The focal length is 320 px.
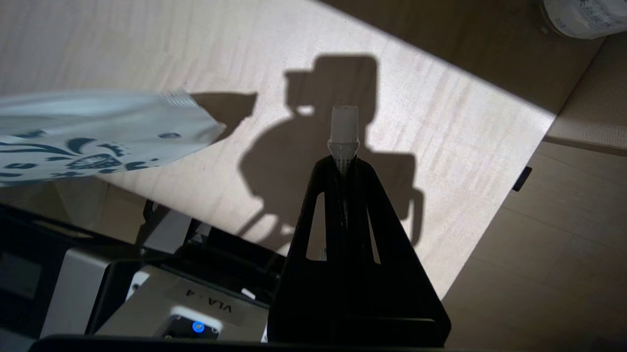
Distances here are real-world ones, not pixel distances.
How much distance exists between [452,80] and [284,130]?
0.134 meters

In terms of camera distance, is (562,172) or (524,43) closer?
(524,43)

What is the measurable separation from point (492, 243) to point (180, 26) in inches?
45.99

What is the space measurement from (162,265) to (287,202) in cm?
25.4

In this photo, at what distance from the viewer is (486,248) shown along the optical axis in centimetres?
109.8

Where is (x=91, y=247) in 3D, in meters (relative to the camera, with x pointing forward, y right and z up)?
(0.394, -0.283, -0.089)

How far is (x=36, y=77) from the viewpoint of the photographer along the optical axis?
247 mm

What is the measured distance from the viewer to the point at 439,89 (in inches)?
9.47

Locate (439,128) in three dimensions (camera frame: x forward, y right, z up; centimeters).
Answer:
(24.8, 9.7, 3.8)

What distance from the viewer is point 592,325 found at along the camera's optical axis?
1.145 meters

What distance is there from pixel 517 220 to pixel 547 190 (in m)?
0.133

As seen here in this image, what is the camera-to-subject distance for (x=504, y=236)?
108.1 centimetres

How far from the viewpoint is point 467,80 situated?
23.8cm

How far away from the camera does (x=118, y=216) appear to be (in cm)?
111.0

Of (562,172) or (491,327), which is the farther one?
(491,327)

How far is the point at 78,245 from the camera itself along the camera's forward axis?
389 mm

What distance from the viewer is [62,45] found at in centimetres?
24.0

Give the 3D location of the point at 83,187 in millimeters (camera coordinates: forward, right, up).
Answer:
(1095, -816, -39)

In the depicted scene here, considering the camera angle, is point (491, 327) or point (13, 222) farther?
point (491, 327)

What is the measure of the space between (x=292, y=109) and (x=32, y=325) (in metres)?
0.456

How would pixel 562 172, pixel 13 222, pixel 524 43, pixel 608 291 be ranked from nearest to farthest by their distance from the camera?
pixel 524 43, pixel 13 222, pixel 562 172, pixel 608 291

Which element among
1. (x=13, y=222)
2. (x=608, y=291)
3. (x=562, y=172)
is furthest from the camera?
(x=608, y=291)

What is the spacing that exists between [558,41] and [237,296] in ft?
1.407
